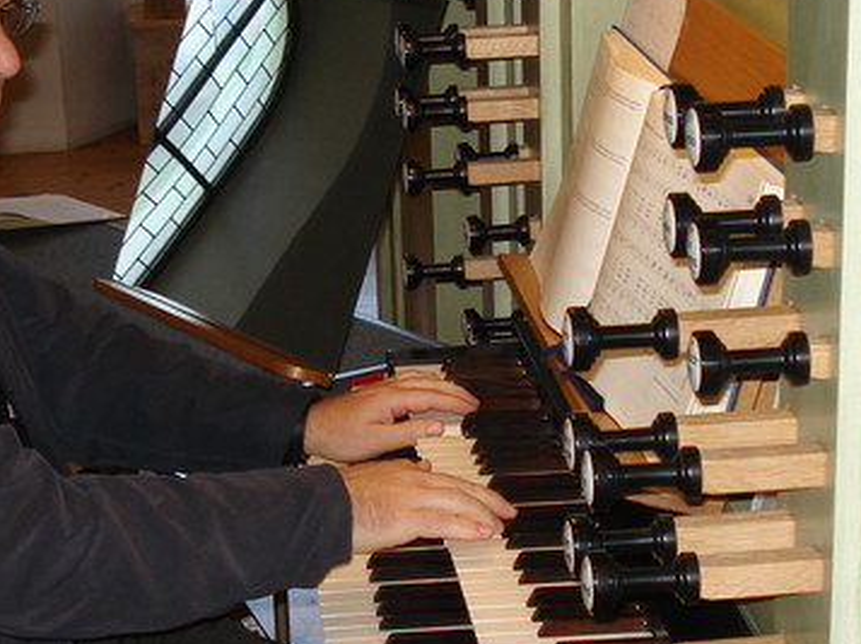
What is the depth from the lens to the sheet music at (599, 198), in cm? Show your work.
Edges: (638, 49), (548, 323)
Real size parallel to the image plane: about 31.8 cm
Size in pixels = sqrt((638 - 548)^2 + (323 - 49)^2) = 288 px
Focal length: about 2000 px
Distance = focal length * real size / size in pixels = 2000 * 31.8 / 288 = 220.8 cm
